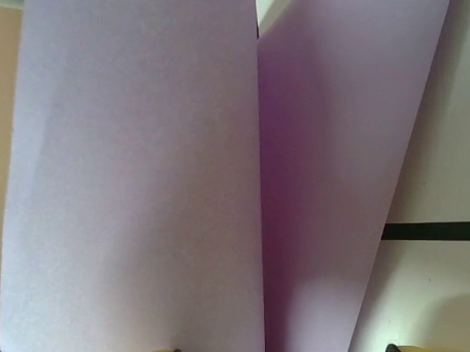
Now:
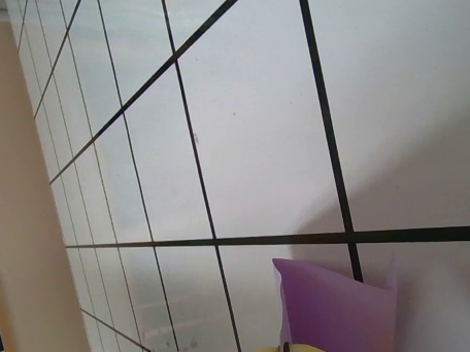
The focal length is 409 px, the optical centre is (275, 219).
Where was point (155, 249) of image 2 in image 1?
hidden
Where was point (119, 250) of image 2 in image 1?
hidden
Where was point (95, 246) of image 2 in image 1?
hidden
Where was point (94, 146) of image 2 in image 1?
hidden
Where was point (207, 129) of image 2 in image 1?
hidden
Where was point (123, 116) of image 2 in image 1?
hidden
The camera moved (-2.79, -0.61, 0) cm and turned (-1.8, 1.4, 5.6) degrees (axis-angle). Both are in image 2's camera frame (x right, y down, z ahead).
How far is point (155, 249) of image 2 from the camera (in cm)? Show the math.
Same point in image 1: hidden, so can't triangulate
Depth by eye: about 30.0 cm
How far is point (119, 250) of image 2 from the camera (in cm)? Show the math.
Same point in image 1: hidden, so can't triangulate
Depth by eye: about 38.3 cm
